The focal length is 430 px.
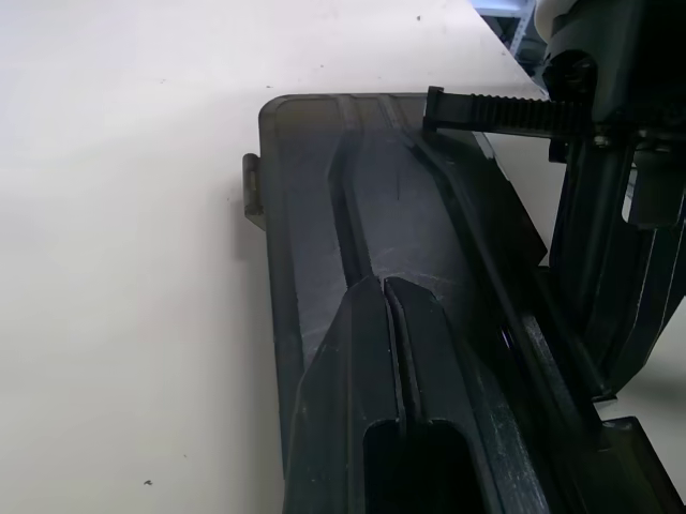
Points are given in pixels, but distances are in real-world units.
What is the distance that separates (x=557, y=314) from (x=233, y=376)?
82 mm

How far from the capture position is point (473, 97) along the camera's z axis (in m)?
0.120

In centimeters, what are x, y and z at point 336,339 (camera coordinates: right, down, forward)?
(-0.1, 1.4, 7.5)

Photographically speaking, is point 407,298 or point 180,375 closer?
point 407,298

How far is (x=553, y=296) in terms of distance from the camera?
0.333 feet

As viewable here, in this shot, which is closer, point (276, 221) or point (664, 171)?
point (664, 171)

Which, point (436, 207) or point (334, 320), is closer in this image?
point (334, 320)

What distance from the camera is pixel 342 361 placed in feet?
0.221

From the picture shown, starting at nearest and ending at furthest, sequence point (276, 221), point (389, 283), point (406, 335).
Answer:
point (406, 335) < point (389, 283) < point (276, 221)

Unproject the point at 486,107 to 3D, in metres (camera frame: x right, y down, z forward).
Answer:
(0.040, -0.043, 0.118)

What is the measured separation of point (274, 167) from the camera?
12.5cm

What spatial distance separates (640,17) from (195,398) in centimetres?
12.5

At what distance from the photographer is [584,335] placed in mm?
97

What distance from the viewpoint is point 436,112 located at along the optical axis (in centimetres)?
12.7

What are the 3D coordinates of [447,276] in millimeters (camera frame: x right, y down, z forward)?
(26, 5, 106)

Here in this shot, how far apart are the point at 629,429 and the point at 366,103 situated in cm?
12.0

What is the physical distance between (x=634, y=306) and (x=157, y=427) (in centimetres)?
11.1

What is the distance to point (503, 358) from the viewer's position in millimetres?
93

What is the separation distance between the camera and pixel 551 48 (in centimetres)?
10.4

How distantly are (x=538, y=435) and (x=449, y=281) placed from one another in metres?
0.039

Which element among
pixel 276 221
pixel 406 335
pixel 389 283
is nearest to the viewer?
pixel 406 335

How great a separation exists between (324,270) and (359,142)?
0.050 metres

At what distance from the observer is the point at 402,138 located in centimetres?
13.5
